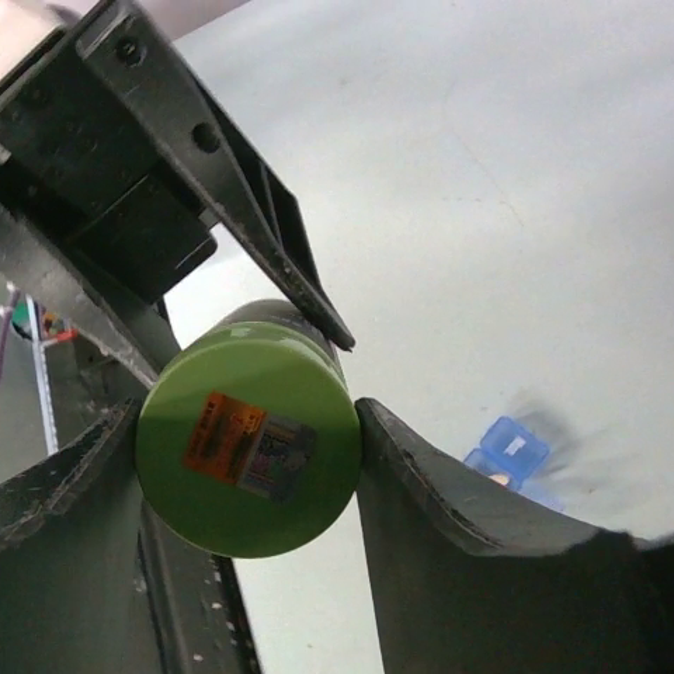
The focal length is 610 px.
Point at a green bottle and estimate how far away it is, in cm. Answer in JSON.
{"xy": [250, 421], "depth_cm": 12.5}
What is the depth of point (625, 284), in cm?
44.6
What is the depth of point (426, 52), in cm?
57.6
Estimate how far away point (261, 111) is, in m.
0.61
